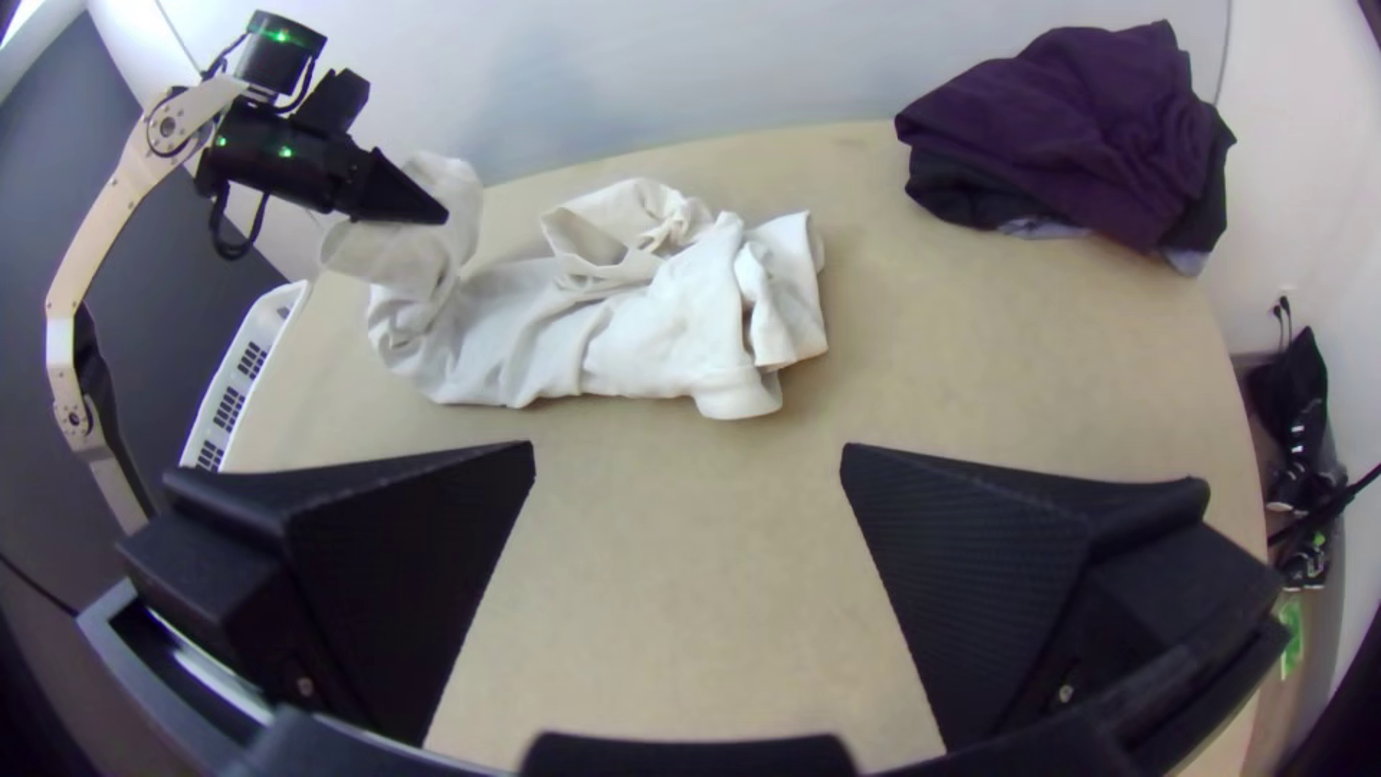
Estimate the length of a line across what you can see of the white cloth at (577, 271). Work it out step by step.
Actual size ≈ 14.8 cm
Opposite edges: (563, 394), (586, 194)
Size in the image = √((586 − 563)² + (394 − 194)²) = 201 px
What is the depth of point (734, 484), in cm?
29.4
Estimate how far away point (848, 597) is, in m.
0.23
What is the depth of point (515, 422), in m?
0.38
